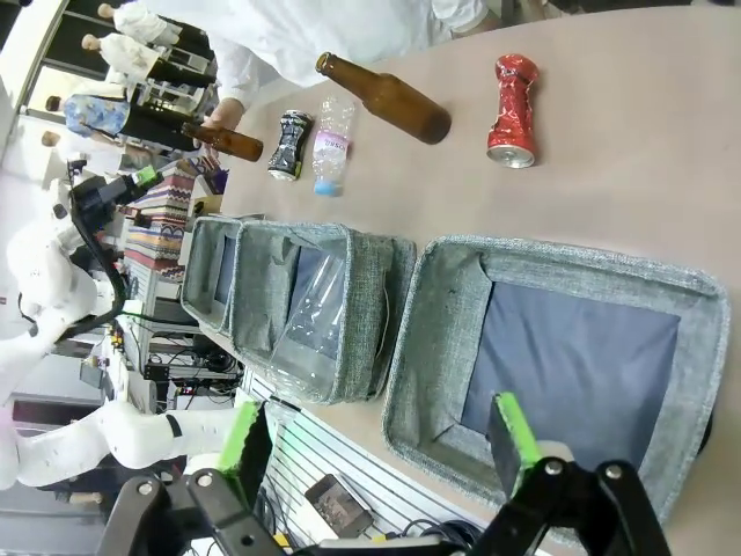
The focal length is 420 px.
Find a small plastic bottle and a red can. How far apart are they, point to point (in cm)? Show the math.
Small plastic bottle: at (338, 110), depth ≈ 68.5 cm
Red can: at (511, 144), depth ≈ 39.5 cm
Gap in the image plane ≈ 25.7 cm
Depth gap = 68.5 - 39.5 = 29.0 cm
Distance = √(gap in the image plane² + depth gap²) = √(25.7² + 29.0²) = 38.7 cm
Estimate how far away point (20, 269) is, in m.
0.555
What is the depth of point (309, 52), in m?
0.747
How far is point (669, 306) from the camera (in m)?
0.291
